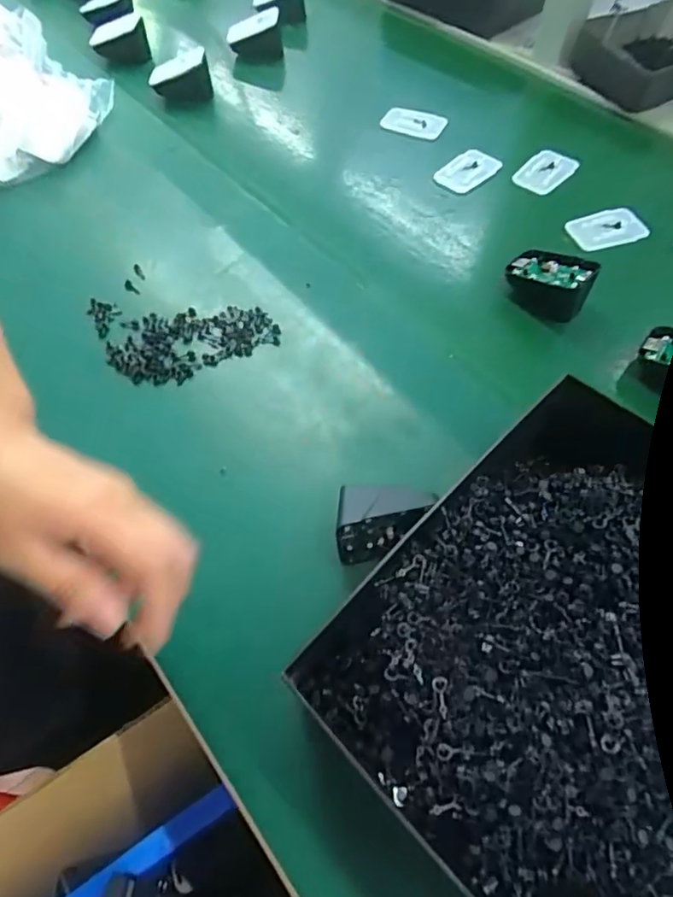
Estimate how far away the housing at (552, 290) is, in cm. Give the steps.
Edge pixels: (504, 272), (599, 272)
Actual span ≈ 7.8 cm
Apparent span = 599 - 504 = 95 px
Focal length ≈ 560 px
Depth = focal length * actual span / apparent span = 560 * 7.8 / 95 = 46.0 cm
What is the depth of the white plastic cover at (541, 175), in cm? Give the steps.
Edge pixels: (511, 180), (579, 162)
Actual span ≈ 7.0 cm
Apparent span = sqrt((579 - 511)^2 + (180 - 162)^2) = 70 px
Depth = focal length * actual span / apparent span = 560 * 7.0 / 70 = 56.0 cm
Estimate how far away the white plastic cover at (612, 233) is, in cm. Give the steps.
Edge pixels: (570, 238), (642, 221)
Actual span ≈ 6.8 cm
Apparent span = sqrt((642 - 570)^2 + (238 - 221)^2) = 74 px
Depth = focal length * actual span / apparent span = 560 * 6.8 / 74 = 51.5 cm
